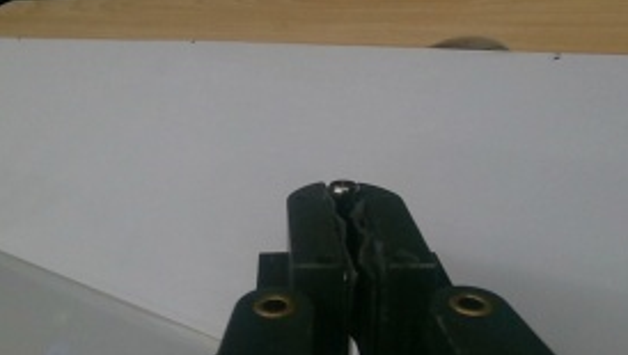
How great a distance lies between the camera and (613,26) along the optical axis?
9.43 inches

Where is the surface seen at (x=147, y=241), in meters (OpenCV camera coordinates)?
(-0.066, 0.026, 0.196)

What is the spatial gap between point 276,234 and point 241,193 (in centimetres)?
3.0

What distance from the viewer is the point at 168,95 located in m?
0.271

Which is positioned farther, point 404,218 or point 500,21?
point 500,21

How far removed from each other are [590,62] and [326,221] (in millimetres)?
159

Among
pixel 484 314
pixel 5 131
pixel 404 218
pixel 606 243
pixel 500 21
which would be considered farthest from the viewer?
pixel 5 131

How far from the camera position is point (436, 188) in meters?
0.175

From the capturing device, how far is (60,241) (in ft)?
0.689

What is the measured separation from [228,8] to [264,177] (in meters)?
0.217

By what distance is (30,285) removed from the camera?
196mm

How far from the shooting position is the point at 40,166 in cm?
25.7

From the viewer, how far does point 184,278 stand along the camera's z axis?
0.177m

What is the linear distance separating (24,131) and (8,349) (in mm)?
157

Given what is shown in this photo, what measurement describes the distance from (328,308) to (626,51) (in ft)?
0.702

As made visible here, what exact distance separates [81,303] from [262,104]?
119 mm

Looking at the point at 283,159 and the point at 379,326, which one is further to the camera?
the point at 283,159

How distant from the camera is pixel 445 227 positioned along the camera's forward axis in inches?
6.40

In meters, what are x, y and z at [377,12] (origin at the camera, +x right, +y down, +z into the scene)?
(0.038, -0.101, 0.310)

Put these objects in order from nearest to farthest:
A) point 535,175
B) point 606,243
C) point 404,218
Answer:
point 404,218, point 606,243, point 535,175

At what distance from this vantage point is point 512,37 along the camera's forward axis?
0.255 meters

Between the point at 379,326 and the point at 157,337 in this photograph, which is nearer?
the point at 379,326

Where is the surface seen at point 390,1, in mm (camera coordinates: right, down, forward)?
(47, -109, 315)
